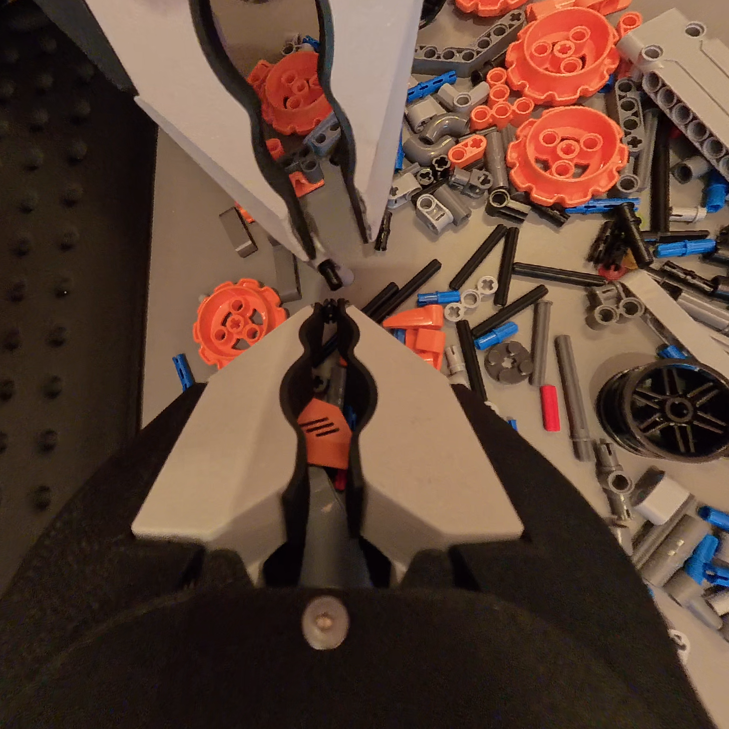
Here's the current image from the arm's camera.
d(the table at pixel [214, 249], pixel [158, 331]) (millimetres): 45
far object pixel [580, 608] vs pixel [53, 121]: pixel [53, 121]
Euclidean distance pixel [0, 450] to pixel [53, 121] (millimetres): 154
the table at pixel [214, 249] depth estimate (millimetres): 177
